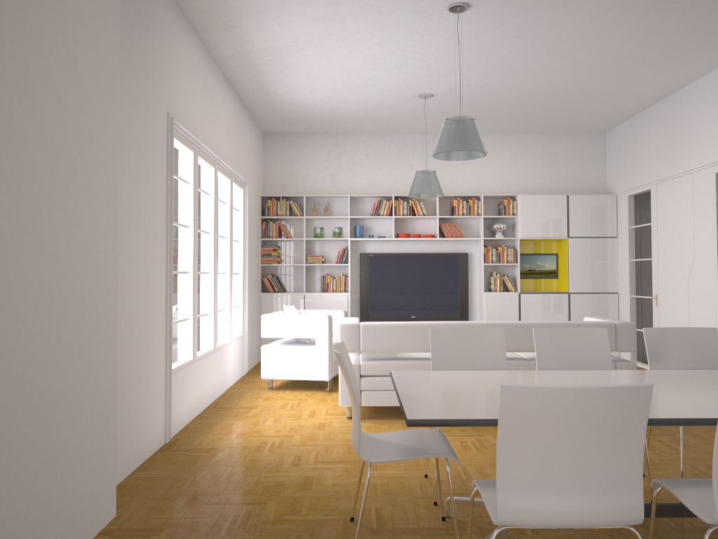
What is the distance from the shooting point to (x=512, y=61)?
6.50 metres

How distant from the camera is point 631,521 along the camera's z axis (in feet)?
6.53

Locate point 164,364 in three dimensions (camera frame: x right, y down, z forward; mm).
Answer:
(-1471, 817, 4700)

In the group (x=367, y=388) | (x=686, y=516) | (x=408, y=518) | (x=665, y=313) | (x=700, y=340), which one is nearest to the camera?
(x=686, y=516)

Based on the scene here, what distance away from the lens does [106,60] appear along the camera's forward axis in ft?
10.4

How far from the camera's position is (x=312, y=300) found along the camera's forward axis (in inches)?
365

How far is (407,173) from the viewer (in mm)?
9721

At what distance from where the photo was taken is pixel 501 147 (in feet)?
31.9

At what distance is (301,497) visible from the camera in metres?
3.56

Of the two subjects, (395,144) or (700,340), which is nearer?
(700,340)

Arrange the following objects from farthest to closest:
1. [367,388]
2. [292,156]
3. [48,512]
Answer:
[292,156] > [367,388] > [48,512]

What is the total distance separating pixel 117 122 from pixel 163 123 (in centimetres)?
142

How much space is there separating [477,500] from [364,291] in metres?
6.43

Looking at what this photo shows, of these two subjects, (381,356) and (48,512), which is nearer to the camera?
(48,512)

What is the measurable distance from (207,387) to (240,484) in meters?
2.38

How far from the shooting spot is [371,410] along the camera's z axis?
5862mm

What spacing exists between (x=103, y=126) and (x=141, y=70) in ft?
4.08

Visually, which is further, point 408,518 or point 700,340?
point 700,340

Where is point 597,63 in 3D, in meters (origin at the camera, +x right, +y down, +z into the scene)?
(2.52, -2.04, 6.57)

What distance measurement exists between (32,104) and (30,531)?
66.0 inches

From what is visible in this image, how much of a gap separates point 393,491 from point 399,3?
375 cm

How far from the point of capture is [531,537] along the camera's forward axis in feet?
9.83

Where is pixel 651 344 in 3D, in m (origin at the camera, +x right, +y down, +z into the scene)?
(1.86, 0.56, 3.94)
